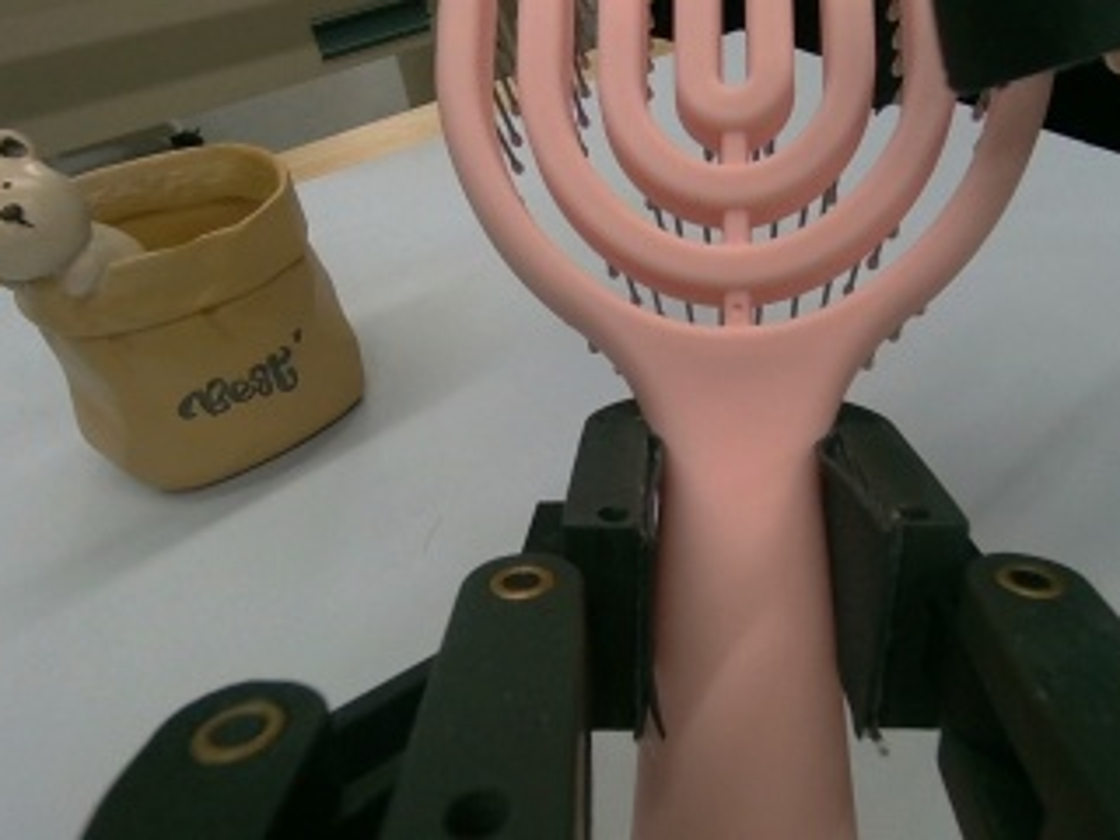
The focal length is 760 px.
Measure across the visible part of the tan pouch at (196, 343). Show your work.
Actual size ≈ 9.9 cm
Edge pixels: (123, 166), (248, 467)
Size in pixels = √((248 - 123)² + (467 - 166)²) = 326 px
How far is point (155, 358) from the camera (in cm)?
20.3
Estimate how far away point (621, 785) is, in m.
0.168
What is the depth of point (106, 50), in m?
1.157
